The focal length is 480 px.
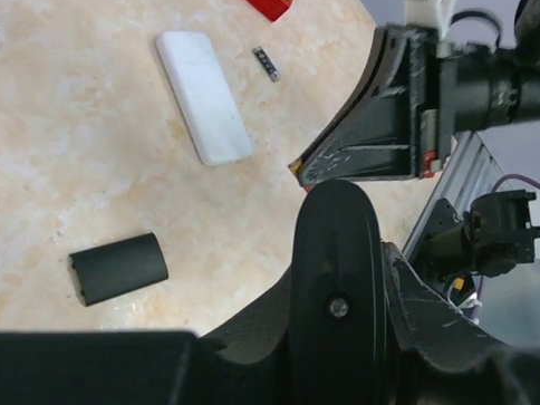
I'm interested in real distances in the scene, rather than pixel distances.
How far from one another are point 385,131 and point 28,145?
257mm

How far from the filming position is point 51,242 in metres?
0.37

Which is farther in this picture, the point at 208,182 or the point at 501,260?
the point at 501,260

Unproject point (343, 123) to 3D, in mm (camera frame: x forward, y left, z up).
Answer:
(324, -50, 54)

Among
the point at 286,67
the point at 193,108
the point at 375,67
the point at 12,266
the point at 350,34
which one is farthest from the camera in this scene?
the point at 350,34

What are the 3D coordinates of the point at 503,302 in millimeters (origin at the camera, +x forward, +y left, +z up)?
(694, -357, -155)

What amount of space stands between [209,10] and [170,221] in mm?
245

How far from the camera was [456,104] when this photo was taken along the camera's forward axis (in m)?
0.31

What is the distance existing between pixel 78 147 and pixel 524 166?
72.2cm

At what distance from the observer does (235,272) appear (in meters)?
0.45

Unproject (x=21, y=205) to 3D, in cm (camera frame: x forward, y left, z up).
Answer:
(36.4, 16.8, -0.2)

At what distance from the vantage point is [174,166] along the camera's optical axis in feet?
1.45

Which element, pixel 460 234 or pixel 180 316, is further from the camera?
pixel 460 234

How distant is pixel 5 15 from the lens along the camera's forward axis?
0.40 metres

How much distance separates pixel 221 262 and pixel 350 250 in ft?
1.19

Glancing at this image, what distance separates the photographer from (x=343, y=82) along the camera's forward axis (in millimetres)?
633

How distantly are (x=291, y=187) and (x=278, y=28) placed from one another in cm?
20.8

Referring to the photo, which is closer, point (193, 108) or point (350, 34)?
point (193, 108)

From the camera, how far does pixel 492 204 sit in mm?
513

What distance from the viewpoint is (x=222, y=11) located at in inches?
21.26

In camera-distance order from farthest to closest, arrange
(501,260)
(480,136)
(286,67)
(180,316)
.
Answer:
1. (480,136)
2. (286,67)
3. (501,260)
4. (180,316)

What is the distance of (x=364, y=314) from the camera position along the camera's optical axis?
8.0 cm

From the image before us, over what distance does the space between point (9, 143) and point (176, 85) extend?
147 mm
